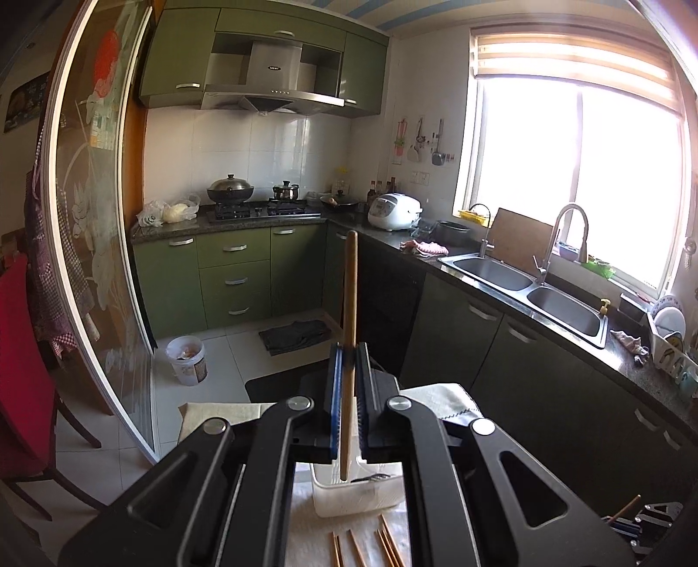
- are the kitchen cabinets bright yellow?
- no, they're green
- Is the double sink @ x=532, y=288 at a shallower depth than the stove @ x=262, y=210? (Y/N)
- Y
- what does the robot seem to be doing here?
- it seems to be putting chopsticks into a white plastic container.
- What depth would a depth sensor at the camera report for the point at x=284, y=303? [mm]
- 1911 millimeters
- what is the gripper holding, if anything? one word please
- chopstick
